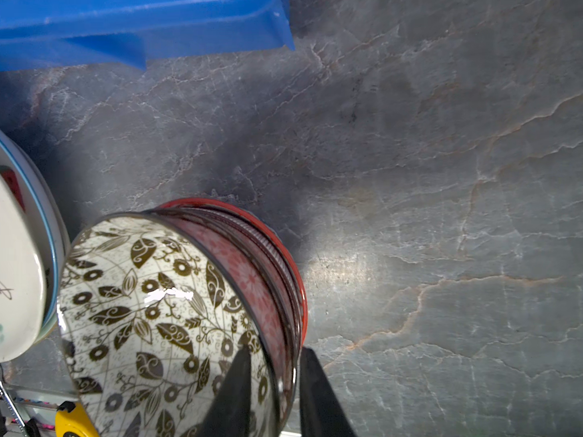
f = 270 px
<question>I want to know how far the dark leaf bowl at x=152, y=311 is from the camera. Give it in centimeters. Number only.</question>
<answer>15.0</answer>
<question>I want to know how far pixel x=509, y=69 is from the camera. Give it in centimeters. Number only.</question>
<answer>15.6</answer>
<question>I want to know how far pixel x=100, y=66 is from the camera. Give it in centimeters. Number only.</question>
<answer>18.5</answer>
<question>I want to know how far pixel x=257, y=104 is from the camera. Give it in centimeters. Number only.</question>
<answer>17.8</answer>
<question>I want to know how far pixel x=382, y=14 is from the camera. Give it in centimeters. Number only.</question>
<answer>15.7</answer>
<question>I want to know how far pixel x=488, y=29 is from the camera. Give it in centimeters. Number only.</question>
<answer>15.3</answer>
